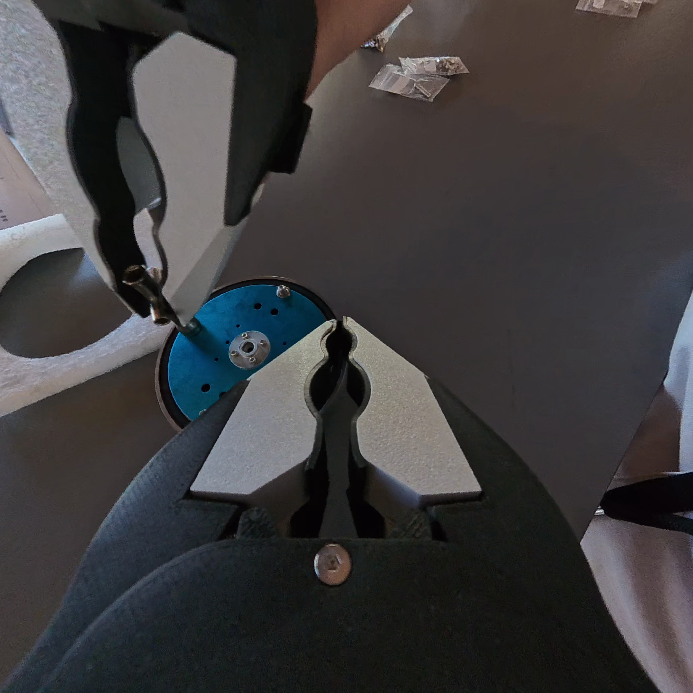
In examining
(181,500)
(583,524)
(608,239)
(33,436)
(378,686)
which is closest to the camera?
(378,686)

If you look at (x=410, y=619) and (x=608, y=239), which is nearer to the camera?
(x=410, y=619)

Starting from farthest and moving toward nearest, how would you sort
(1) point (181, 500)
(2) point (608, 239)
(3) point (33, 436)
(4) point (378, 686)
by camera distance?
(2) point (608, 239), (3) point (33, 436), (1) point (181, 500), (4) point (378, 686)

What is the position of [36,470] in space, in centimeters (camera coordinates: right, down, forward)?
(-15.6, 6.3, 15.2)

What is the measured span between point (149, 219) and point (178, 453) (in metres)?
0.20

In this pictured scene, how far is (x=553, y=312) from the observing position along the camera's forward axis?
0.600ft

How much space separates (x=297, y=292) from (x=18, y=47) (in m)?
0.12

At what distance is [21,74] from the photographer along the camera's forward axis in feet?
0.26

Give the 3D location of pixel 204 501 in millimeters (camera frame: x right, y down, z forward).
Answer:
(-29, 32, 63)

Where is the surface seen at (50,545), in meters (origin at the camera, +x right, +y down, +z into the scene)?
(-0.135, 0.091, 0.137)

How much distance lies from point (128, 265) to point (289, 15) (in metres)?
0.10

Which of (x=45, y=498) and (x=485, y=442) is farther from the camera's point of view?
(x=45, y=498)

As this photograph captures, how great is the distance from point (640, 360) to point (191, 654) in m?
0.22

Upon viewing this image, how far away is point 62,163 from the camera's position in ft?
0.30

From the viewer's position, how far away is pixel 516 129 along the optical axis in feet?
0.86

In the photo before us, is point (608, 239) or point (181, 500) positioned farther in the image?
point (608, 239)

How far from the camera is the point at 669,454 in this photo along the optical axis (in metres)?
0.15

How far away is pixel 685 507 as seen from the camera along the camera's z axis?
0.447 feet

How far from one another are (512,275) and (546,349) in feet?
0.17

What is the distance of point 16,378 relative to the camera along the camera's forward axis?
15.8cm

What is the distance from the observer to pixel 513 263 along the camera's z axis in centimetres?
20.0

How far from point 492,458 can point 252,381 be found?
0.227ft

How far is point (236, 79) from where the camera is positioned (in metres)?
0.07
